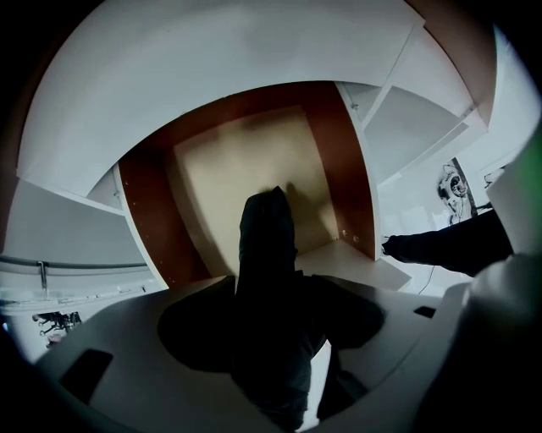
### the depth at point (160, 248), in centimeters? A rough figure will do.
Approx. 13 centimeters.

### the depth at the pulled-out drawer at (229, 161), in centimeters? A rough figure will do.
Approx. 19 centimeters.

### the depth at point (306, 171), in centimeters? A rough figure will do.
Approx. 21 centimeters.

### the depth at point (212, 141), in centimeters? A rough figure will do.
Approx. 18 centimeters.

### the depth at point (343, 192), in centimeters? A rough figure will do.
Approx. 18 centimeters.

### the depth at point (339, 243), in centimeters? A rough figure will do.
Approx. 23 centimeters.

